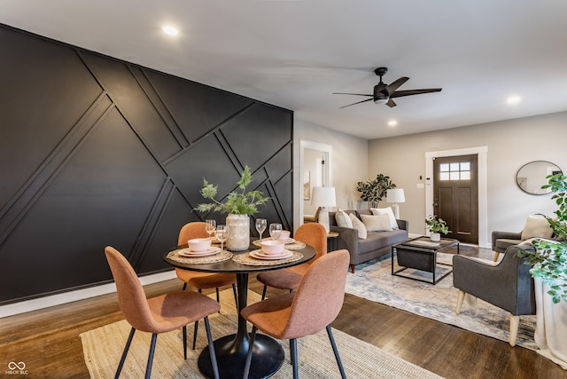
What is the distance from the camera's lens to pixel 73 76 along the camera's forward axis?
2863 millimetres

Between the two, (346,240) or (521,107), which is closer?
(346,240)

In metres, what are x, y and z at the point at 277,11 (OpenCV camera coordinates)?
(-0.05, -1.52, 2.33)

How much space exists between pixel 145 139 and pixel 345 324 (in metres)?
3.04

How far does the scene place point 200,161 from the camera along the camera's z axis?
3885 mm

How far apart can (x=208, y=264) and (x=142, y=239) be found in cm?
225

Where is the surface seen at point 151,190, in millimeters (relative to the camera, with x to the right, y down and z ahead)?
(-1651, 11, 3422)

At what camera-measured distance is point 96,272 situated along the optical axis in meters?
3.02

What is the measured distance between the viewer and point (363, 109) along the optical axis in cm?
504

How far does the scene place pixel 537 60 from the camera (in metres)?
3.13

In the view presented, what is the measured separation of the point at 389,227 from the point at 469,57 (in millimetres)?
2970

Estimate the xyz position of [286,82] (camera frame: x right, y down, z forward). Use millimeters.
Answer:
(44, -1508, 3836)

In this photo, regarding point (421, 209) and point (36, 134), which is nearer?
point (36, 134)

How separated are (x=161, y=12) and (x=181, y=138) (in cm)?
161

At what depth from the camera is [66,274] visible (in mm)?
2836

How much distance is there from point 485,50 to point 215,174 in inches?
141

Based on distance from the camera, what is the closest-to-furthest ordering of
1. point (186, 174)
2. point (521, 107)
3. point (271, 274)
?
1. point (271, 274)
2. point (186, 174)
3. point (521, 107)

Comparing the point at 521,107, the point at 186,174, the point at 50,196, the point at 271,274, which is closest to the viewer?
the point at 271,274

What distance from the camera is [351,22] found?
2482 mm

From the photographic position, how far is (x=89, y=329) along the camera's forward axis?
2316mm

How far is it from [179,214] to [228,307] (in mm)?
1508

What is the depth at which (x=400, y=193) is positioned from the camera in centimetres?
613

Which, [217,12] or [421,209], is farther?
[421,209]
